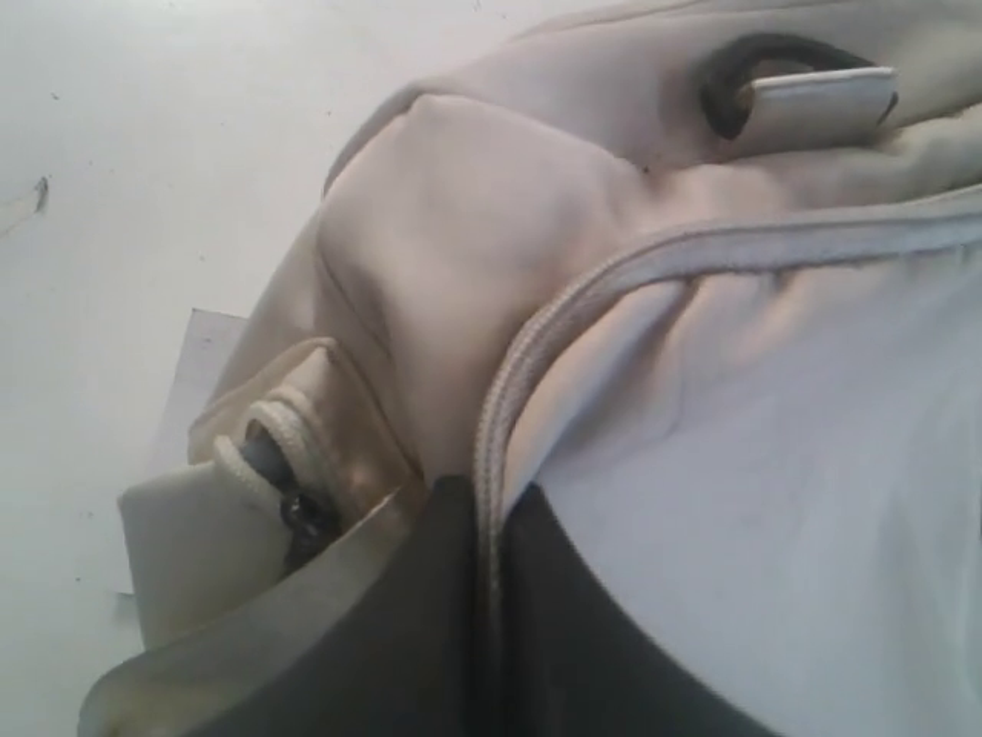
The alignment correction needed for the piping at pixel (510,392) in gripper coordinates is 0.4 centimetres to the right and 2.2 centimetres up.
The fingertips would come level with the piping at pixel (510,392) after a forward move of 0.6 centimetres.
